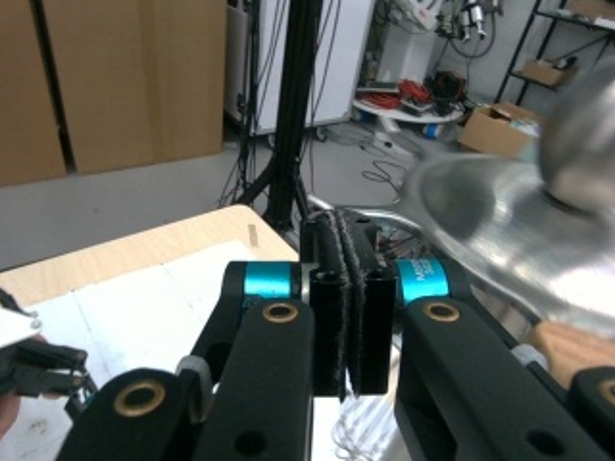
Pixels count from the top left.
* **the surface at (283, 208) distance from viewpoint:** 1.64 m
* **the surface at (356, 154) range from camera:** 2.56 m
* **the surface at (281, 116) z distance from camera:** 1.44 m
* **range to the surface at (348, 79):** 2.60 m
* **the surface at (356, 154) to the surface at (281, 116) dist:** 1.19 m
* **closer one (the surface at (506, 35), the surface at (123, 302)):** The surface at (123, 302)
* **the surface at (533, 93) distance from lens:** 3.00 m
